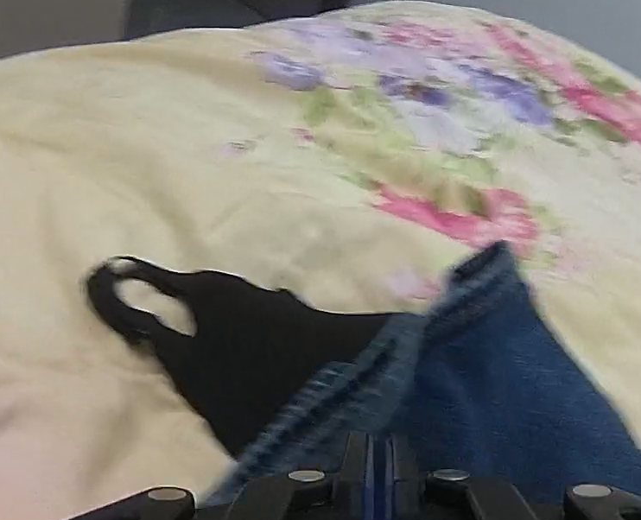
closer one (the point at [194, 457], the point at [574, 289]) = point at [194, 457]
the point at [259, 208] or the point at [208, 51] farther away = point at [208, 51]
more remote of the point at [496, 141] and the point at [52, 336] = point at [496, 141]
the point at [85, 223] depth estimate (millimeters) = 295
